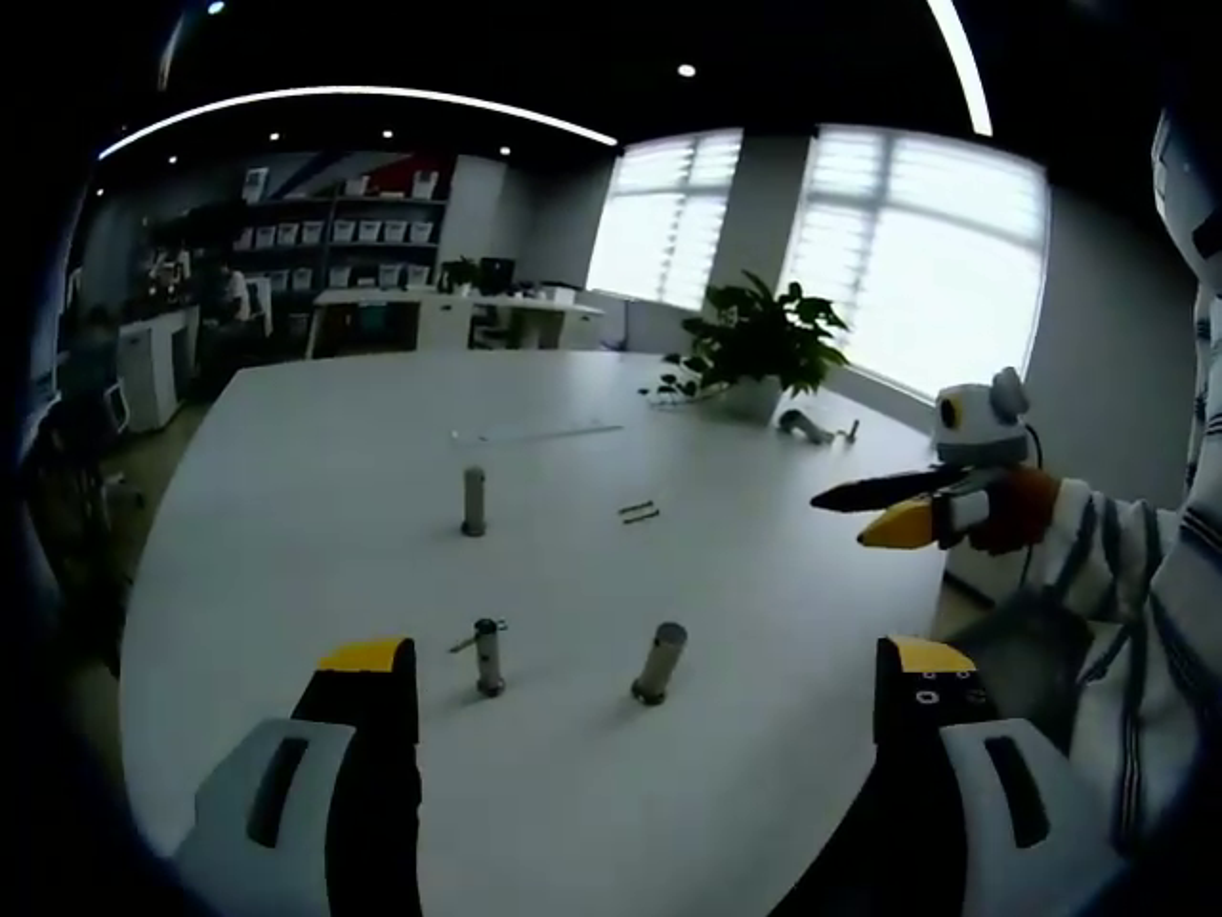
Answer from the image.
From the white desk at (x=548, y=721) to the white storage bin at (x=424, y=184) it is 5.233 m.
